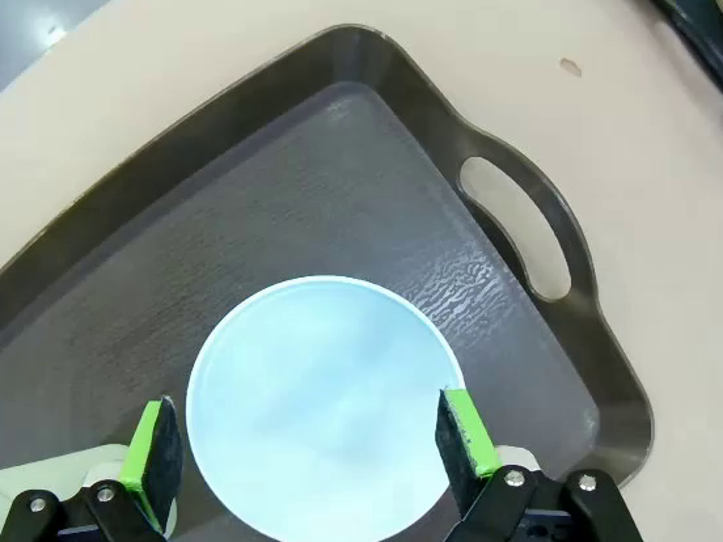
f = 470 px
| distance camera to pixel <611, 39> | 0.265 metres |
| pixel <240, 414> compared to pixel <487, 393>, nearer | pixel <240, 414> |
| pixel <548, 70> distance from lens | 0.262 metres |
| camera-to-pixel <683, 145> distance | 0.255 metres |
